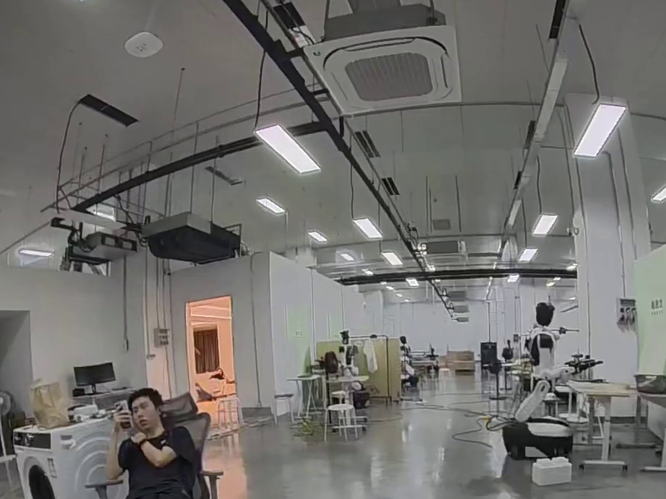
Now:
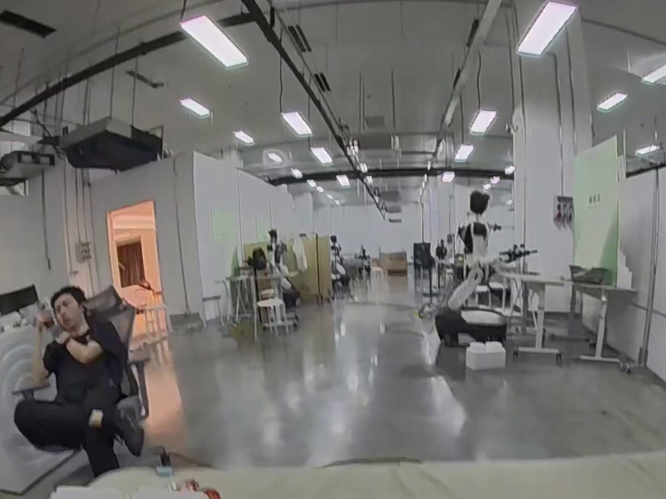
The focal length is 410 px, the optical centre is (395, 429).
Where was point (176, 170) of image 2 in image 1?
[253, 268]
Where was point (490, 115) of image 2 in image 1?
[552, 219]
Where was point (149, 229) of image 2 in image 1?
[225, 319]
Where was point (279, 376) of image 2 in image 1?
[346, 482]
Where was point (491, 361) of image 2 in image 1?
[557, 476]
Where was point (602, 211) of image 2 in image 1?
[664, 318]
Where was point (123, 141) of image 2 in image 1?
[202, 237]
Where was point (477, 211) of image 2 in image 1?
[543, 323]
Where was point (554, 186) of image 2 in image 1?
[616, 288]
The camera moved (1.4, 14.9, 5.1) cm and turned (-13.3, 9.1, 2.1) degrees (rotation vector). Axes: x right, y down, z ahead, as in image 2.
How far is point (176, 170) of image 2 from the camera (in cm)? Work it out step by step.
Same point in image 1: (253, 268)
Lens distortion: too large to triangulate
Estimated depth ≈ 503.1 cm
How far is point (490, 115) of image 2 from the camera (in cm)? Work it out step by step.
Same point in image 1: (552, 219)
Lens distortion: too large to triangulate
Estimated depth ≈ 512.5 cm
